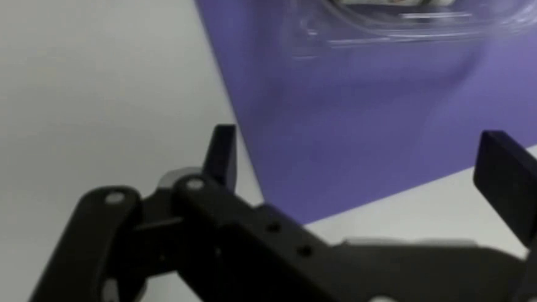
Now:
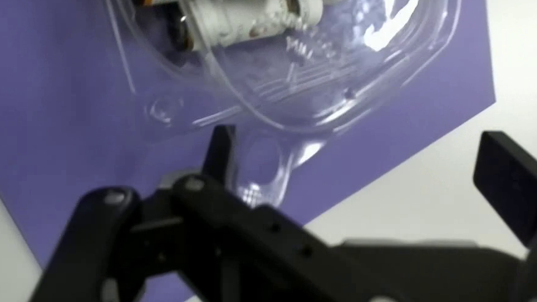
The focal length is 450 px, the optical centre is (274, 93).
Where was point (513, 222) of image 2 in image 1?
on the gripper
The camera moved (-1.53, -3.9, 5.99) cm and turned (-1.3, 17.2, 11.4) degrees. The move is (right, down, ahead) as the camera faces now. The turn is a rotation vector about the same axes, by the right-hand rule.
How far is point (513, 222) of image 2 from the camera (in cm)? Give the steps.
Match in image 1: it moves with the camera, so can't triangulate
Estimated depth ≈ 13.6 cm
